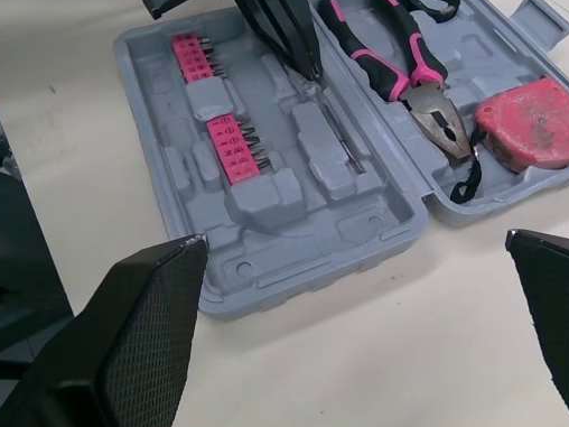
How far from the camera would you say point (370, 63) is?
0.885 feet

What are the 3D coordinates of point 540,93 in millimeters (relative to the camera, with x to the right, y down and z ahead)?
(152, -71, 248)

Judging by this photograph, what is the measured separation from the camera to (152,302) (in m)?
0.072

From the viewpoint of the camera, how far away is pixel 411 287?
8.38 inches

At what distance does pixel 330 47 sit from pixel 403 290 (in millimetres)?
161

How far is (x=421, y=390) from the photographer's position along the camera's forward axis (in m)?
0.189

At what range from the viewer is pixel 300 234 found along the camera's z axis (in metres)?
0.216

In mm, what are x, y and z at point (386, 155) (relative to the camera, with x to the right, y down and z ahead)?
(55, -31, 233)

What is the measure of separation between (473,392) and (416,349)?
0.098 ft

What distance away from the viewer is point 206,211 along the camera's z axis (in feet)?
0.741

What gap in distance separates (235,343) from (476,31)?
0.851 feet

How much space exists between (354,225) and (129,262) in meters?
0.154

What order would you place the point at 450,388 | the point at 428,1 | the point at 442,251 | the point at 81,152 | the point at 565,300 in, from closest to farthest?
the point at 565,300
the point at 450,388
the point at 442,251
the point at 81,152
the point at 428,1

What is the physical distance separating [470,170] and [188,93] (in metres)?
0.165

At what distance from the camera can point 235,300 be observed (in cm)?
19.2

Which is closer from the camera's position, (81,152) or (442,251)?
(442,251)

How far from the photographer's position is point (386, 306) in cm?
20.8

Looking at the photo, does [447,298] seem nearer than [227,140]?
Yes

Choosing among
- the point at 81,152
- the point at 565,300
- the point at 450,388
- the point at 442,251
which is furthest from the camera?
the point at 81,152

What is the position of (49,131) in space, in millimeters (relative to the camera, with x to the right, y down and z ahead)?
(-139, -49, 272)

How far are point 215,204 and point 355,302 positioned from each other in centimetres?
8.5

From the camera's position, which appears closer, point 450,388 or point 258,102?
point 450,388

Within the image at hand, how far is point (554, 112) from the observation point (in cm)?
23.8
